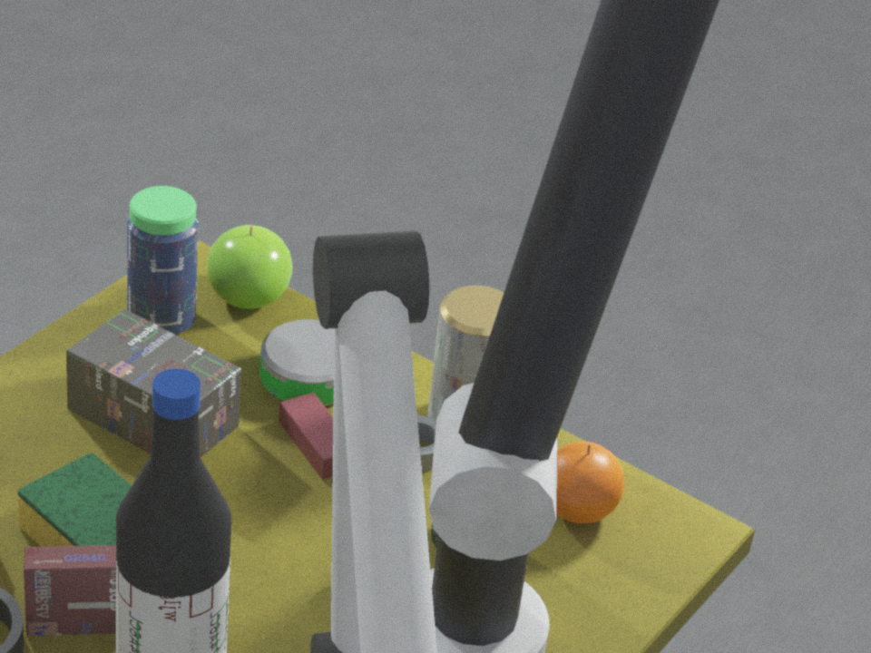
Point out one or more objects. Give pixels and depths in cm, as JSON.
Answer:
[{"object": "box", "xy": [127, 375], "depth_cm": 166.5}, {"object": "jar", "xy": [162, 258], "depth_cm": 175.0}]

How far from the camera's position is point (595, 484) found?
5.349 ft

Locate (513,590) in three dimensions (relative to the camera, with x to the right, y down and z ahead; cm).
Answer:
(5.6, 19.0, 148.4)

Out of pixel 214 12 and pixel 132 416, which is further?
pixel 214 12

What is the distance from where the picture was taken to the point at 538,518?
140.5cm

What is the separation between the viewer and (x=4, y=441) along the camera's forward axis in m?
1.684

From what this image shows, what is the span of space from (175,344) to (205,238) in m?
1.457

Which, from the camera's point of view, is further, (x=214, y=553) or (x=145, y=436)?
(x=145, y=436)

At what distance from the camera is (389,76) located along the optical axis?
3.574 meters

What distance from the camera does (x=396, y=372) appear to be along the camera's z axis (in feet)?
3.897

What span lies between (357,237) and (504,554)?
1.019 ft

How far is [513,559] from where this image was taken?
4.784 feet

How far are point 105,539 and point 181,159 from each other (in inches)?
71.70

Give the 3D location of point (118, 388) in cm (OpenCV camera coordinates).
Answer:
(-25.6, 5.0, 166.9)

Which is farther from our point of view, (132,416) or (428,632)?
(132,416)

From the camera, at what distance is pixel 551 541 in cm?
164.9

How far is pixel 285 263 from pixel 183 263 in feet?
0.343

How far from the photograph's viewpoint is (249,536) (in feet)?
5.323
